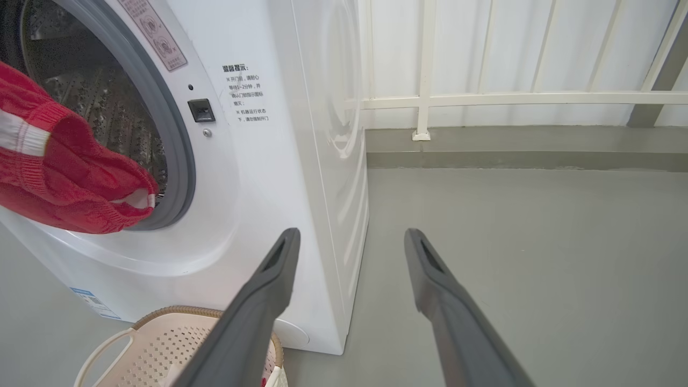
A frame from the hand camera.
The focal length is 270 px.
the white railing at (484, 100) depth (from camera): 104.1 cm.
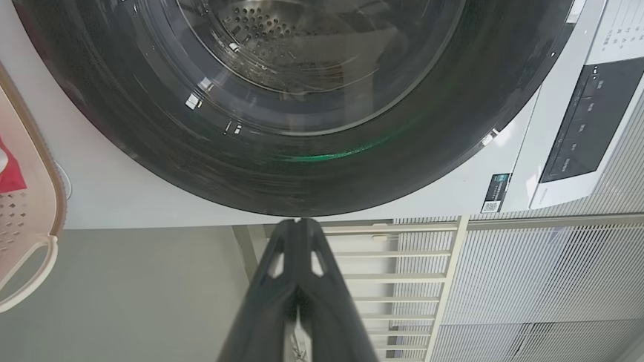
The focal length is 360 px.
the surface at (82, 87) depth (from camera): 34.4 cm.
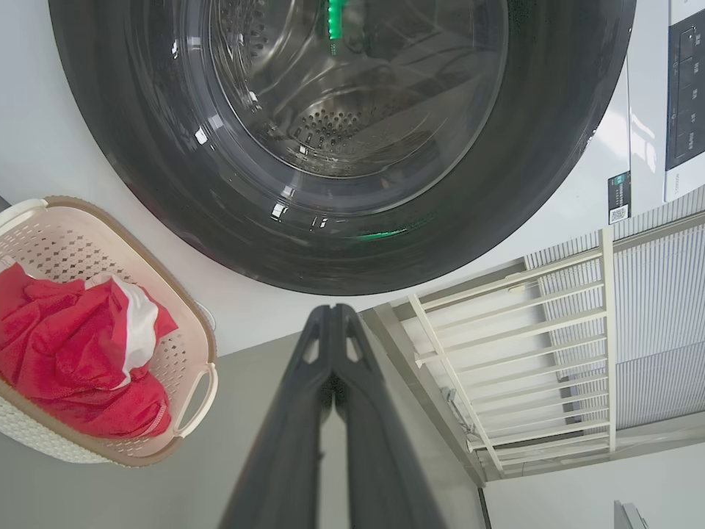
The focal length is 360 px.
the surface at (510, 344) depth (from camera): 183.8 cm.
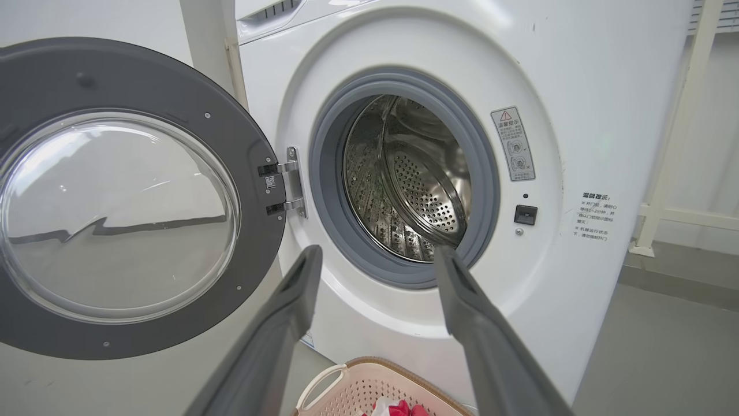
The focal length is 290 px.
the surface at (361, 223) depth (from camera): 61.2 cm.
